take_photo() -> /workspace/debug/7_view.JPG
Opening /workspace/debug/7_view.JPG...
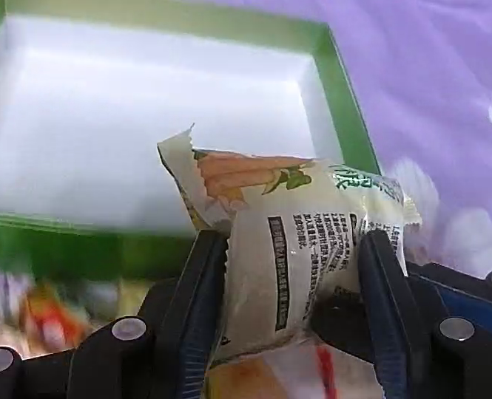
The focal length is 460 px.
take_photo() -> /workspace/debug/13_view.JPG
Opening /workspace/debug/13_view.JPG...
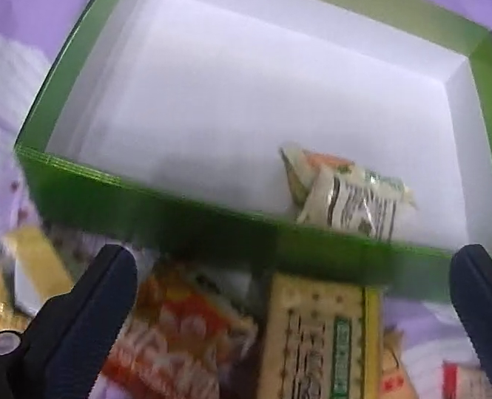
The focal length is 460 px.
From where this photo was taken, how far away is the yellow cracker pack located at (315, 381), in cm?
approximately 18.4 centimetres
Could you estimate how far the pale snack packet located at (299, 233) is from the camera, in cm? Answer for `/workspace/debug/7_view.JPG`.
approximately 11.4 centimetres
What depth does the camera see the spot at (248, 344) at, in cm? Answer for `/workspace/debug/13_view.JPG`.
approximately 20.1 centimetres
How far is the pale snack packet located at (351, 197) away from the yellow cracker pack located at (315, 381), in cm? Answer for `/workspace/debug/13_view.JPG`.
approximately 10.4 centimetres
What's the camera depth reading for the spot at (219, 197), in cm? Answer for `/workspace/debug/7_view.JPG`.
approximately 11.7 centimetres
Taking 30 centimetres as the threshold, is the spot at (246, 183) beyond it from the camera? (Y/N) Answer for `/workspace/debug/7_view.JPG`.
N
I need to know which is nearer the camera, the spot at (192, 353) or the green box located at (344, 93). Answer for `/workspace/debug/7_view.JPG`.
the spot at (192, 353)
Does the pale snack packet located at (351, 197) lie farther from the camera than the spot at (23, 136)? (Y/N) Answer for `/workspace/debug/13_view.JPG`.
Y
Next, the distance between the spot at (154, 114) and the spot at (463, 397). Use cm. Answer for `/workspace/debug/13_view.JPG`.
approximately 25.1 centimetres
